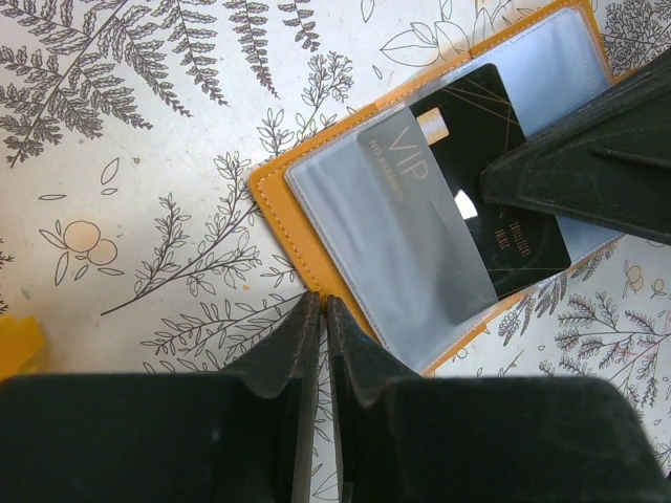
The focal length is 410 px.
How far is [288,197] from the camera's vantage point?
0.470ft

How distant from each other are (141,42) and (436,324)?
143 mm

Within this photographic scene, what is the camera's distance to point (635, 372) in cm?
21.4

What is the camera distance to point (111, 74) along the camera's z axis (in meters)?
0.126

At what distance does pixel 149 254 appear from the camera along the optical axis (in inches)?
5.23

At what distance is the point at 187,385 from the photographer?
0.034 metres

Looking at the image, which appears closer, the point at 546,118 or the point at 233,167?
the point at 233,167

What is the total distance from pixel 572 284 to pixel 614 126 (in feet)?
0.289

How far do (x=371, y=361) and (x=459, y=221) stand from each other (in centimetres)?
9.1

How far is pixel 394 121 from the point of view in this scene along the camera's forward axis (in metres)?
0.150

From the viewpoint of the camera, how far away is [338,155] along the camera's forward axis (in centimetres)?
14.6

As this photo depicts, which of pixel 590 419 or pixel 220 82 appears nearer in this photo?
pixel 590 419

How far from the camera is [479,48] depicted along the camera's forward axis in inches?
6.57

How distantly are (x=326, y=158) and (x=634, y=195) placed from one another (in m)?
0.105

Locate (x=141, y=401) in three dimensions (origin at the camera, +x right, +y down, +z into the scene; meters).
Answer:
(-0.015, 0.012, 0.032)

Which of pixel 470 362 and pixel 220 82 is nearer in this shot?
pixel 220 82

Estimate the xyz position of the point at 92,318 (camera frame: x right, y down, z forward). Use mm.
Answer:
(-74, 20, 128)

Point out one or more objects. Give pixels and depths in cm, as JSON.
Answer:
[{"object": "tan leather card holder", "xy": [278, 210], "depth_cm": 14.3}, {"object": "thin black plastic credit card", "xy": [477, 115], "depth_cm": 15.3}]
